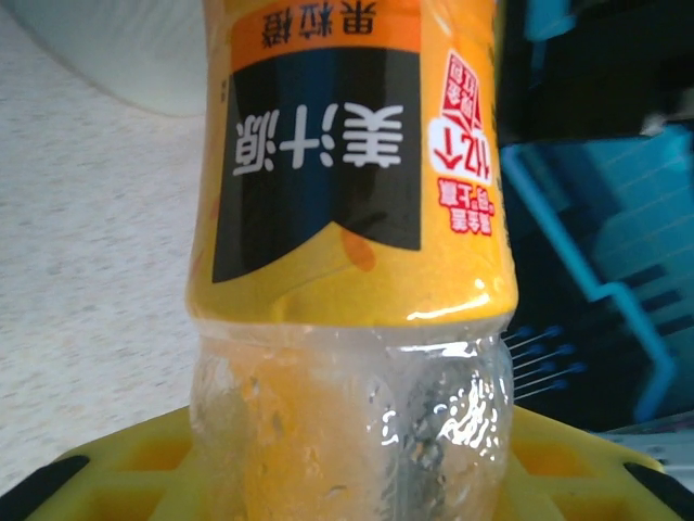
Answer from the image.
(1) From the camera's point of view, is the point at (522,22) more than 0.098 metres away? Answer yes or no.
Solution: Yes.
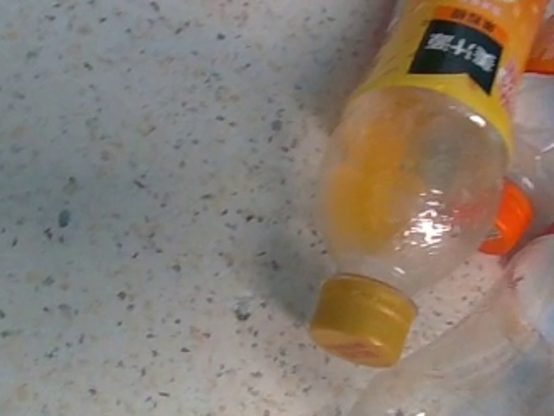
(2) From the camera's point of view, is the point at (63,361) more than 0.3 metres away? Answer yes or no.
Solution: No.
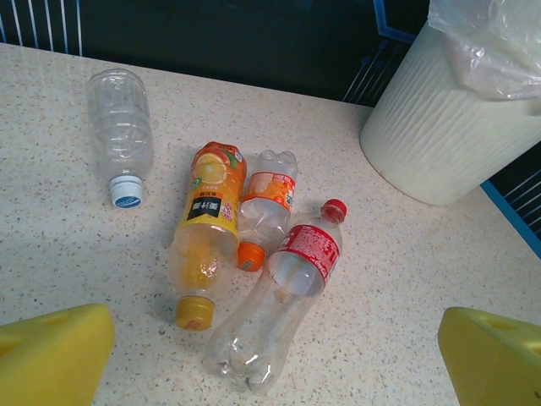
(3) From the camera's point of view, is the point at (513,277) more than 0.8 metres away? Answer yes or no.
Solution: No.
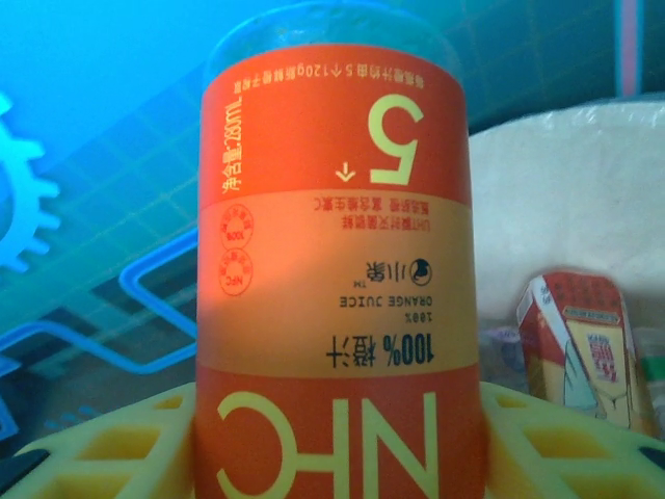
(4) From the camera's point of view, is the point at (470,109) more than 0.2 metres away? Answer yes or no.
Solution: Yes.
